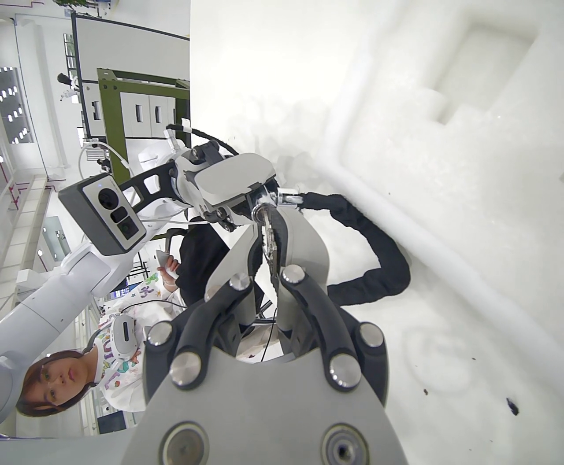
Could you estimate how far the key at (269, 246) is from the camera? ~12.2 centimeters
Relative to the camera, is the spot at (107, 119) nearer than the spot at (342, 170)? nope
What's the camera's distance to the white foam tray at (441, 132)? ~12.2 centimeters
What is the depth value of the spot at (426, 11)? ~11.1 centimeters
Does the spot at (208, 85) or the spot at (120, 339) sit farther from the camera? the spot at (120, 339)
Which one is closer to the lens, the spot at (359, 274) or the spot at (115, 418), in this image? the spot at (359, 274)
